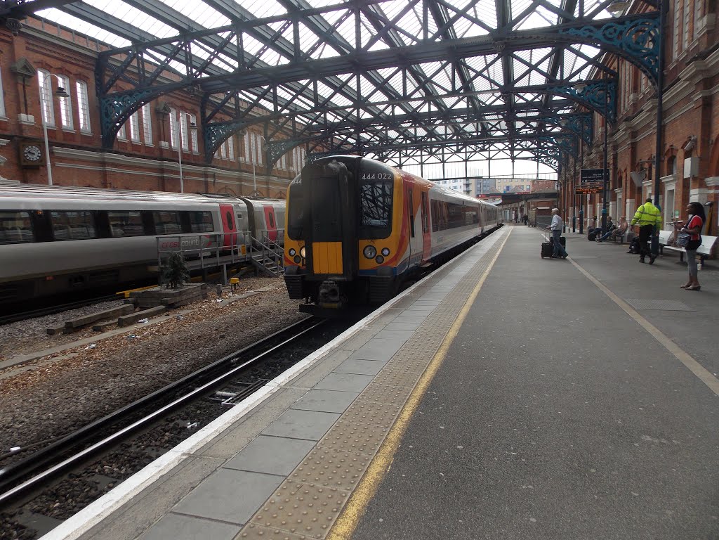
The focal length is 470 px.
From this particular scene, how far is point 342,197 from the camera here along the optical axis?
7879 millimetres

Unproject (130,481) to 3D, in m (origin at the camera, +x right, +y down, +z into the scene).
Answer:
(-1.31, 1.21, 2.69)

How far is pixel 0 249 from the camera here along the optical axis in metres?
9.64

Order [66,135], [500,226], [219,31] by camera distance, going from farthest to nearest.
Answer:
[500,226] → [66,135] → [219,31]

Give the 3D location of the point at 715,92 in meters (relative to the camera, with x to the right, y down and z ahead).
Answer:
(9.55, -4.76, 12.59)

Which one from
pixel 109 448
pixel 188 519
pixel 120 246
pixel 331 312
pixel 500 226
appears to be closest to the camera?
pixel 188 519

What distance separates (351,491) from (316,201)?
597 cm

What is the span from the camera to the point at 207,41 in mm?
20266

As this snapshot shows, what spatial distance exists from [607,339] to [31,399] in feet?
22.2

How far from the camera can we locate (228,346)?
24.7 feet

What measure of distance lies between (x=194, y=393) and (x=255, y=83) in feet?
65.0

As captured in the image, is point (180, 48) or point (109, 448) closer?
point (109, 448)

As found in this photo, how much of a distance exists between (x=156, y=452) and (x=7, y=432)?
1.63 meters

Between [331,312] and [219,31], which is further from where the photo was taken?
[219,31]

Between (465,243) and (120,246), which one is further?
(465,243)

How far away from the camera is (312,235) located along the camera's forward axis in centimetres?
808

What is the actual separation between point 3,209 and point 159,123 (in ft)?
59.7

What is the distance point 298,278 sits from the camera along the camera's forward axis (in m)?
8.30

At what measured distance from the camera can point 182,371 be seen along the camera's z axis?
6367mm

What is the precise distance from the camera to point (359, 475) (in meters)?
2.76

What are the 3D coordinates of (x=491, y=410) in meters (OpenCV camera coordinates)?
(1.04, 1.10, 3.69)

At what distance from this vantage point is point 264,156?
3731cm

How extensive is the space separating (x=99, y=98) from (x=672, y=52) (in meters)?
23.7
